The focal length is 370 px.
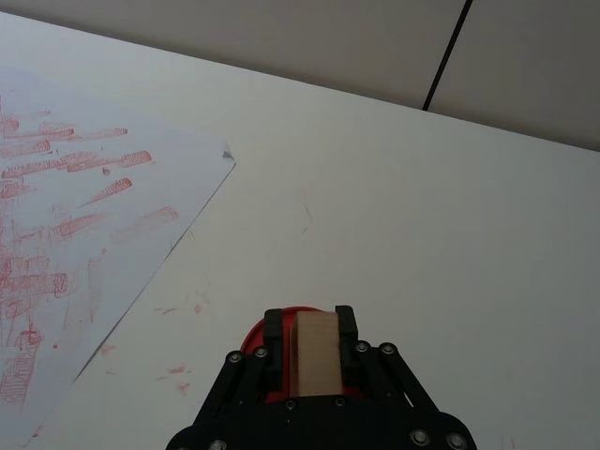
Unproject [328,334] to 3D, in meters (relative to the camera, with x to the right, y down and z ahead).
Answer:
(0.011, 0.044, 0.148)

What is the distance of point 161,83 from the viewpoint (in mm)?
319

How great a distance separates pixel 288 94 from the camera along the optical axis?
326 millimetres

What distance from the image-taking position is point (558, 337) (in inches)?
8.71

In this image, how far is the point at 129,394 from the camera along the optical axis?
0.599 feet

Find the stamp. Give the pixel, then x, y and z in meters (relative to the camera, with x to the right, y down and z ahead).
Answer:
(315, 352), at (0.005, 0.050, 0.143)

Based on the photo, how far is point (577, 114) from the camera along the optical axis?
324 millimetres

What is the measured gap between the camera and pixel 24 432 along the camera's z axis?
0.17 metres

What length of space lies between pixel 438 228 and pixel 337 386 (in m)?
0.16

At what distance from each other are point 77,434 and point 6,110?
0.25 meters

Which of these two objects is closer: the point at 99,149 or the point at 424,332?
the point at 424,332

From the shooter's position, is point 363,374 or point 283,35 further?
point 283,35

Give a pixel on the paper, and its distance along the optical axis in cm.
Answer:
[67,244], 22.6 cm

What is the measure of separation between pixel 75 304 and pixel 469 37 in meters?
0.34

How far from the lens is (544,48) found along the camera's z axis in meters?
0.29

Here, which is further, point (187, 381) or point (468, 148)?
point (468, 148)

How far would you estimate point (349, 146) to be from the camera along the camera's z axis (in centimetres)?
29.6

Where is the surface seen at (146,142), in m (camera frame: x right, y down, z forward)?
(-0.118, -0.062, 0.278)

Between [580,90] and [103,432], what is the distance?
0.41 meters
